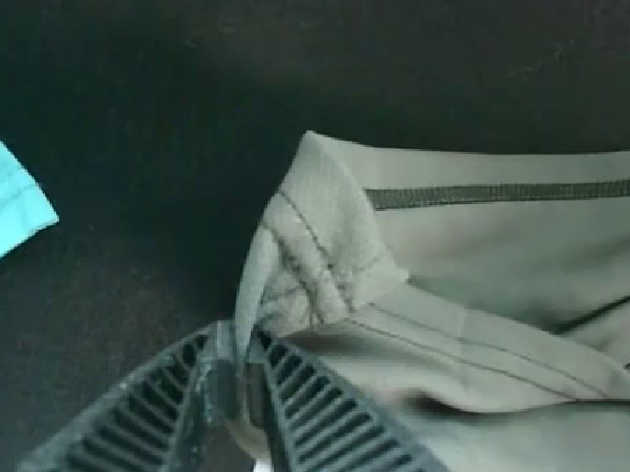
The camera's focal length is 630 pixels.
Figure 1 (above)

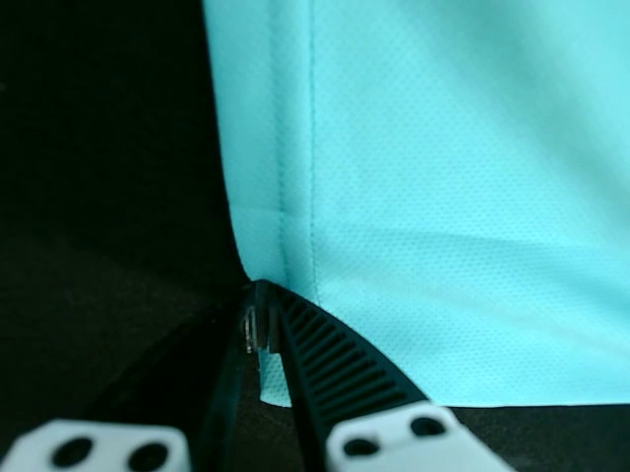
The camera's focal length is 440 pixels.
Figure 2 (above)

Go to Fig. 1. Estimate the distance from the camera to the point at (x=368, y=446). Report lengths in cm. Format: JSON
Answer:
{"estimate_cm": 9.3}
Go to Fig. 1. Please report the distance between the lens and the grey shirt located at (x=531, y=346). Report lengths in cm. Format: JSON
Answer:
{"estimate_cm": 19.1}
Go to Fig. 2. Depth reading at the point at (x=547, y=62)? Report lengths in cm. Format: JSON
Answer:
{"estimate_cm": 12.3}
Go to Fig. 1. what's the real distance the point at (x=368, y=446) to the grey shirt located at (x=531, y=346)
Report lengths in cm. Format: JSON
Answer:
{"estimate_cm": 11.3}
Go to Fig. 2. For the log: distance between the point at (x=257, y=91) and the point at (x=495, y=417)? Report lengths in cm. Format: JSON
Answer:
{"estimate_cm": 13.8}
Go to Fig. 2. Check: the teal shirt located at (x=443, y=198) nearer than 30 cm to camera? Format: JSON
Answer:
{"estimate": true}
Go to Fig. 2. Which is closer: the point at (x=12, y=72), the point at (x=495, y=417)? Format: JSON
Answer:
{"estimate": "point at (x=12, y=72)"}
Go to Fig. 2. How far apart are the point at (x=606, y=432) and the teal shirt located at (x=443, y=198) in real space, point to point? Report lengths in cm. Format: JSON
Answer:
{"estimate_cm": 11.2}
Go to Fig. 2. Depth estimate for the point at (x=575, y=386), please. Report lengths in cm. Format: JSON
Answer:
{"estimate_cm": 15.2}
